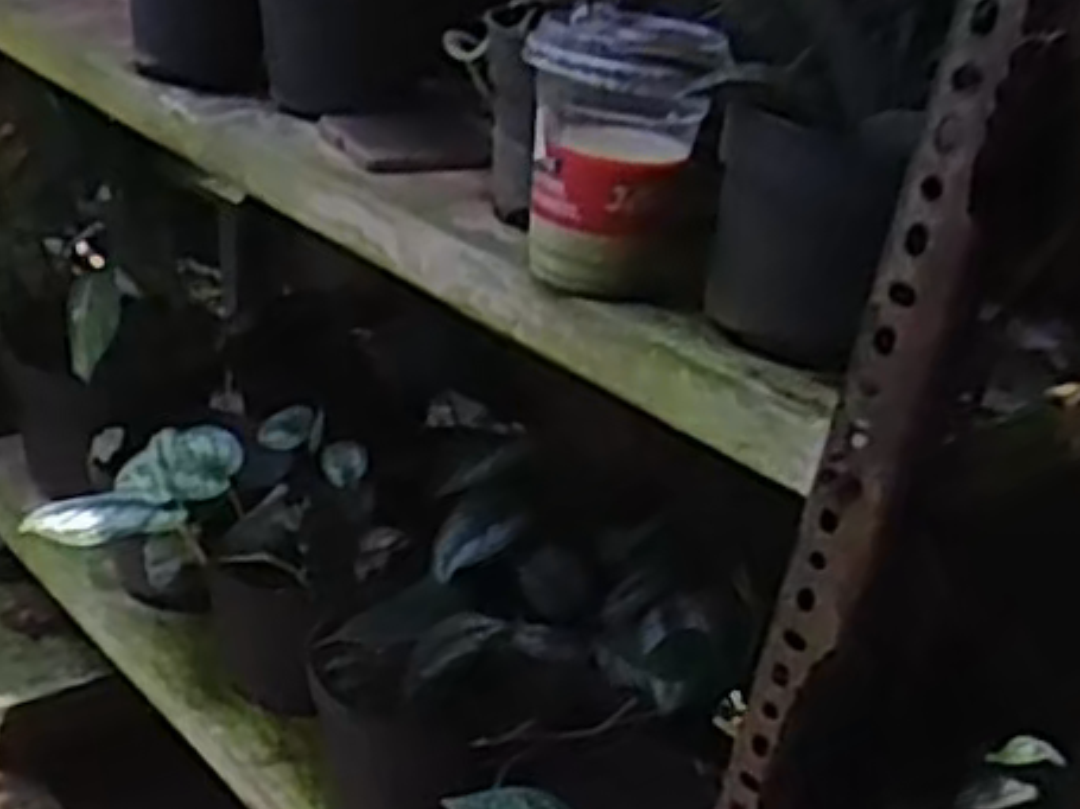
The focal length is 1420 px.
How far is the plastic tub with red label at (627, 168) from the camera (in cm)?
63.8
